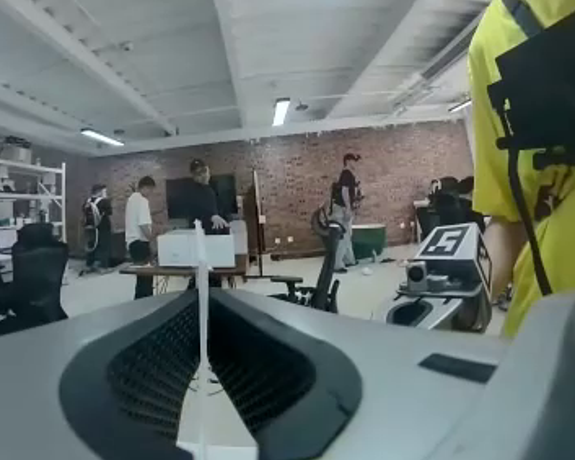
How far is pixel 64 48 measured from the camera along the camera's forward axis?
3.663 ft

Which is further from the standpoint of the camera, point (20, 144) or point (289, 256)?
point (289, 256)

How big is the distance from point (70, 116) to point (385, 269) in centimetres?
573.6

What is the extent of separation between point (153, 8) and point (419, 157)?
18.031 feet

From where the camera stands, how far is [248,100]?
3659mm

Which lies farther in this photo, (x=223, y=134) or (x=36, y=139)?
(x=223, y=134)

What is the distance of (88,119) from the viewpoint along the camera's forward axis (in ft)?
10.04

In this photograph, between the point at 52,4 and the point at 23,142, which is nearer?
the point at 52,4

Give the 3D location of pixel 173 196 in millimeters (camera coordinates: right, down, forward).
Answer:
(-1917, -515, 3870)

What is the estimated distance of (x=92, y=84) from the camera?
204.3 cm

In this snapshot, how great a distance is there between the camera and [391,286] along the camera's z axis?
335.0 centimetres

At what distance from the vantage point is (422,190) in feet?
17.16

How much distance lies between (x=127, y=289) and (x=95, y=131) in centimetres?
256.9

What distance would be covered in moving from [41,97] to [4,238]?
6.832ft

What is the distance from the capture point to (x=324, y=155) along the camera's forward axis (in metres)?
4.95

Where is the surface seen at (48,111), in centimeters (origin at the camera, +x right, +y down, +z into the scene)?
(-354.4, -162.7, 222.9)

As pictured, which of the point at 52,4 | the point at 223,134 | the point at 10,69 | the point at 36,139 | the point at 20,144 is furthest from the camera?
the point at 223,134

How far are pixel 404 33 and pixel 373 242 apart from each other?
3.35 metres

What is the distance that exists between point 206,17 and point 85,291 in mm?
3931

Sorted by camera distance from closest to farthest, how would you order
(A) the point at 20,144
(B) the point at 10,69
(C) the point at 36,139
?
(B) the point at 10,69 → (A) the point at 20,144 → (C) the point at 36,139

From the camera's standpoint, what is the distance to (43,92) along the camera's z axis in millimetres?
1818

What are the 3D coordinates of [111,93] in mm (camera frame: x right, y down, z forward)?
(-2371, -1826, 2430)

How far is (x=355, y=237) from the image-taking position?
15.214ft
